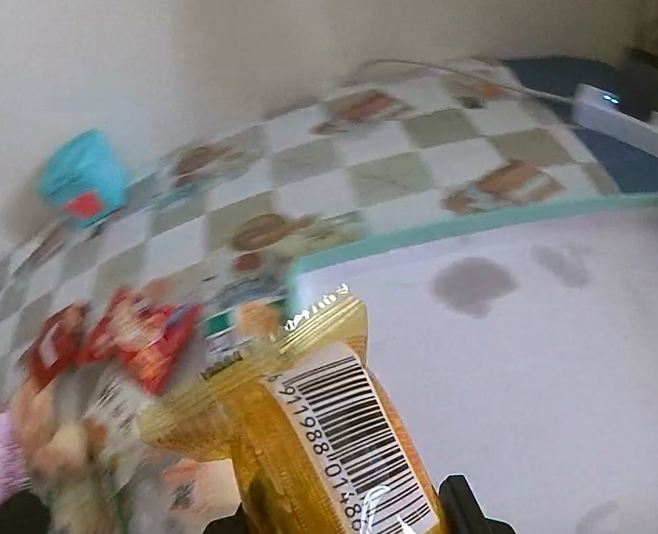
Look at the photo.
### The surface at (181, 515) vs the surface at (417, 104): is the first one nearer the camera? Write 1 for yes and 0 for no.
1

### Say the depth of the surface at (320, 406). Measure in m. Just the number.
0.087

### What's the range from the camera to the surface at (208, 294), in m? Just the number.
0.321

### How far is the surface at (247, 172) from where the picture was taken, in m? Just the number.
0.413

